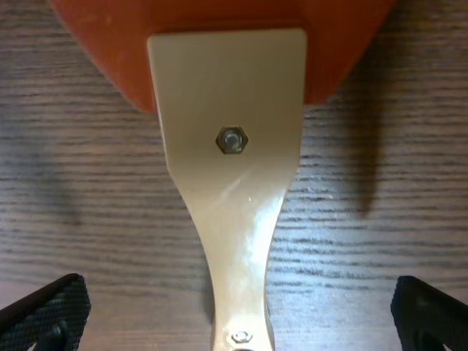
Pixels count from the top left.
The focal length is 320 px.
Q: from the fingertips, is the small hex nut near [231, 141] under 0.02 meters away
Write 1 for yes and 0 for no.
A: 0
